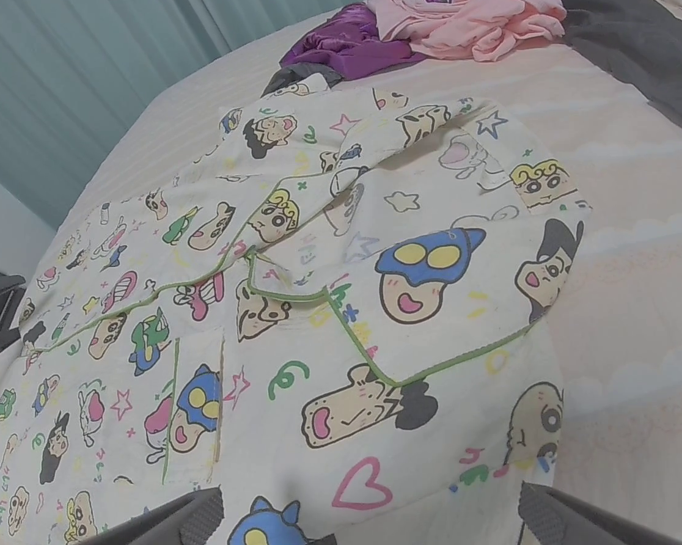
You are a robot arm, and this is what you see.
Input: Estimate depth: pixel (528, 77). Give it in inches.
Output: around 10.9 inches
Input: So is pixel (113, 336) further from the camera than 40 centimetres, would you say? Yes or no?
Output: no
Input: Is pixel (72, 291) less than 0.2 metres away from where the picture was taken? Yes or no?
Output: no
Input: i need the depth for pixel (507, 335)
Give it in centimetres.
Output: around 12.5 centimetres
